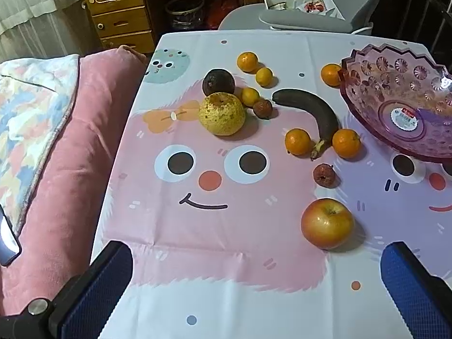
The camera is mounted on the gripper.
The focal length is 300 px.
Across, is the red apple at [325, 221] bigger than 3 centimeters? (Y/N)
Y.
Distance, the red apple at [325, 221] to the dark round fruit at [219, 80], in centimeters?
About 27.7 centimeters.
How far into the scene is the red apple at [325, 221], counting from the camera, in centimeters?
About 34.3 centimeters.
